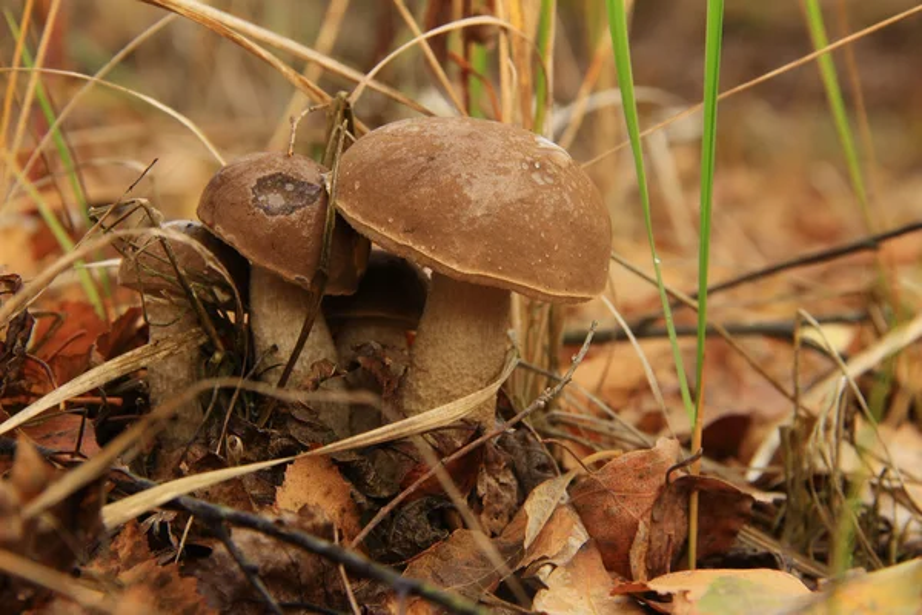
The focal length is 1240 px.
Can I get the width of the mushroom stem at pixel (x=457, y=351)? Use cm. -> 2.5cm
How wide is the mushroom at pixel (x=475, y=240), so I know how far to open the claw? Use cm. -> 7.9cm
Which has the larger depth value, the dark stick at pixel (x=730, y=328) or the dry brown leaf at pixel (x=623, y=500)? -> the dark stick
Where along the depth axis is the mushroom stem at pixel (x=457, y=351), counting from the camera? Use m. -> 0.354m
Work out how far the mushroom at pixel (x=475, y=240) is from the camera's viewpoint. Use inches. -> 12.3in
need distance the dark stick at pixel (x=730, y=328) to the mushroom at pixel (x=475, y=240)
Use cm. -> 23.0cm
